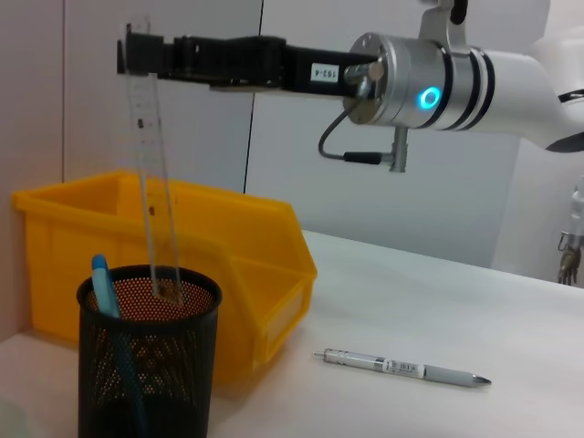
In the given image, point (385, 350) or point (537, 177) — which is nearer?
point (385, 350)

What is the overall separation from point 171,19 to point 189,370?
0.41 metres

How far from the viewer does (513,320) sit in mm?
612

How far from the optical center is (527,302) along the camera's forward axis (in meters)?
0.67

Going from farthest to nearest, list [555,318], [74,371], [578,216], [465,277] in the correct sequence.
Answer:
[578,216], [465,277], [555,318], [74,371]

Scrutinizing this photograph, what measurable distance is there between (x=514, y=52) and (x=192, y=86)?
1.490 feet

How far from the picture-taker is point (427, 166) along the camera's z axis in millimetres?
836

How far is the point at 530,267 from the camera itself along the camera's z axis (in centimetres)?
237.2

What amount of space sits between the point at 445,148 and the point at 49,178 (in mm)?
567

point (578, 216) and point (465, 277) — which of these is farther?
point (578, 216)

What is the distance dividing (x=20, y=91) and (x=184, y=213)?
17.4cm

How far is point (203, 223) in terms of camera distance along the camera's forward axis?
52.7cm

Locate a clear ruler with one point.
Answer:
[153, 195]

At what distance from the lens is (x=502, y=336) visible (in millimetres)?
572

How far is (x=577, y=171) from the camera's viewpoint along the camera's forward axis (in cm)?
222.2

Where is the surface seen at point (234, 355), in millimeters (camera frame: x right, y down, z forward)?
(-37, 97, 402)

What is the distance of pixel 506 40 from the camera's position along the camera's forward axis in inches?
30.74

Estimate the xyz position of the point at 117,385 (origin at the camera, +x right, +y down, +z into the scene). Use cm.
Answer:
(-9.2, 9.0, 30.7)
